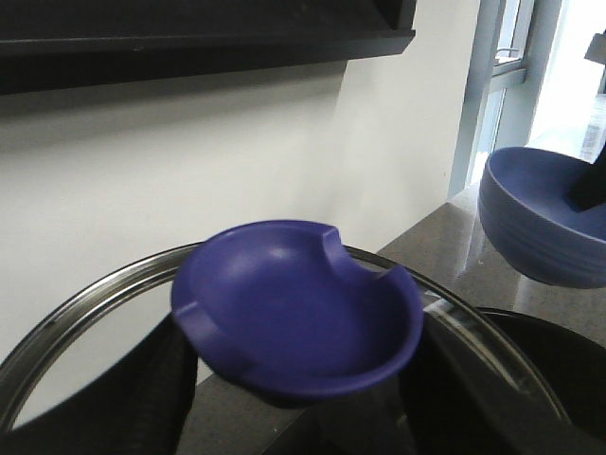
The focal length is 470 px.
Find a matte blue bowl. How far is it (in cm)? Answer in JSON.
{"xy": [297, 324], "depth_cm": 11.8}
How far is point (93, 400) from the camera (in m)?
0.072
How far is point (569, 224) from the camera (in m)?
0.390
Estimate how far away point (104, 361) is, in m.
0.358
